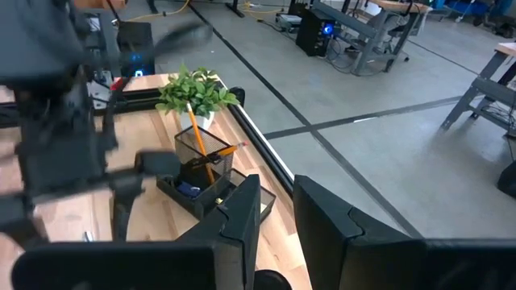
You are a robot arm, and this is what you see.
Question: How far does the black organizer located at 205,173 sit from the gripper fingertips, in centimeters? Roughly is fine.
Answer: 41

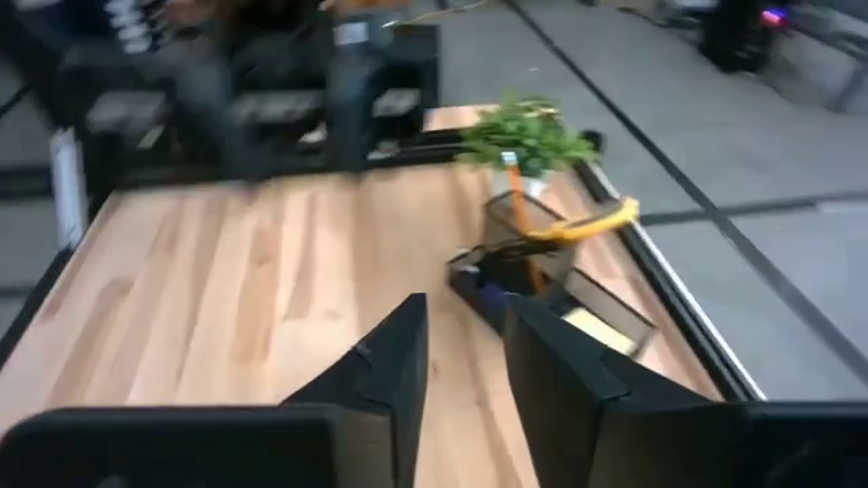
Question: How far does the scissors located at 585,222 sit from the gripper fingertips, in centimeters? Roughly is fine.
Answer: 33

